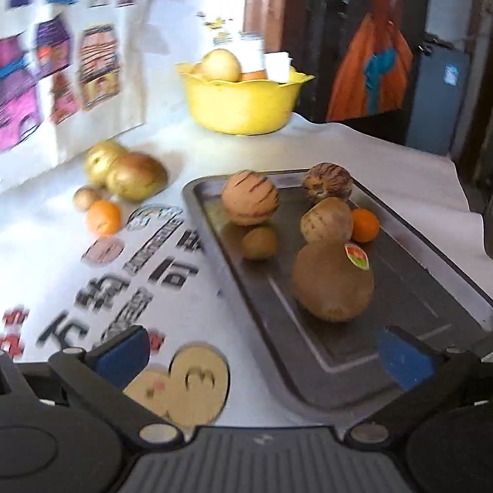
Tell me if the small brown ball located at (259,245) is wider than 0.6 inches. Yes.
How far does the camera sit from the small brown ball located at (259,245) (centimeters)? 28.8
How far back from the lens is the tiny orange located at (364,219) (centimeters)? 32.4
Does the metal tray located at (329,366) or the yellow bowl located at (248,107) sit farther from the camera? yellow bowl
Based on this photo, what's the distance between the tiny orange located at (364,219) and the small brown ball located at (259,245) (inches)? 4.1
